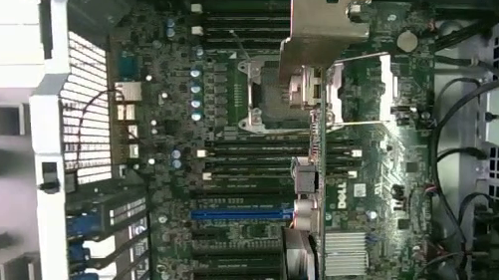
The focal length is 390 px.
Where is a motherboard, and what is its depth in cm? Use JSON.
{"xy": [218, 139], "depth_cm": 38.5}
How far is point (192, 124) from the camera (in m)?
0.38
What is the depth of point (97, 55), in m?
0.32
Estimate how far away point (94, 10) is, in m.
0.28
